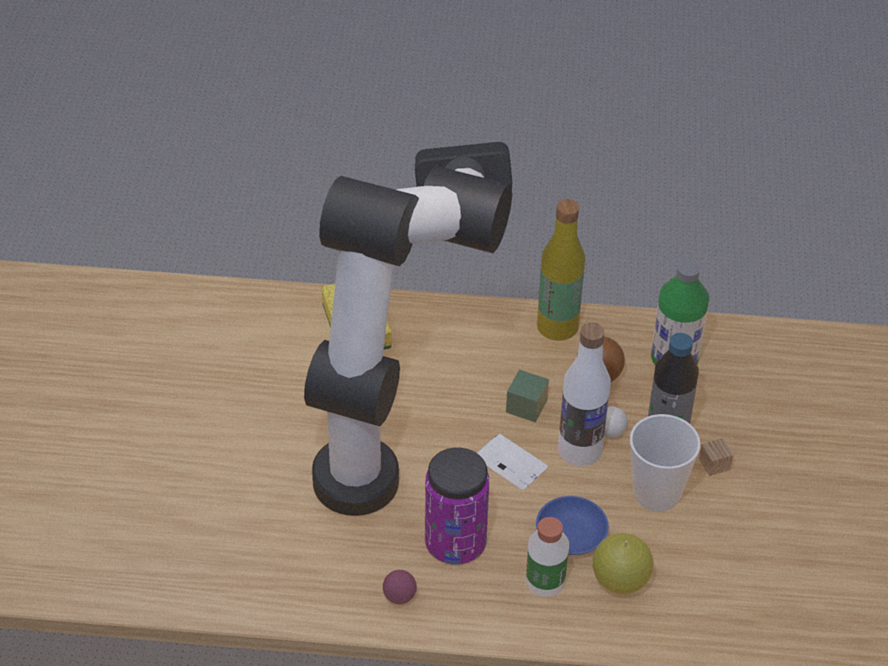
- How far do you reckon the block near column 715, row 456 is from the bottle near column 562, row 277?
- 0.32 metres
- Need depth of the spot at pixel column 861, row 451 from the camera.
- 2.47 metres
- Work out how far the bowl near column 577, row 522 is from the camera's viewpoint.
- 2.38 metres
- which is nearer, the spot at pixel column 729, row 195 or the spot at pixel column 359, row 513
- the spot at pixel column 359, row 513
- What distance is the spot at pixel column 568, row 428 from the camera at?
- 2.40 metres
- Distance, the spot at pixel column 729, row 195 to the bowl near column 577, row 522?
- 1.51 metres
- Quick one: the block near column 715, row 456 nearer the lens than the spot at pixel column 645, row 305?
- yes
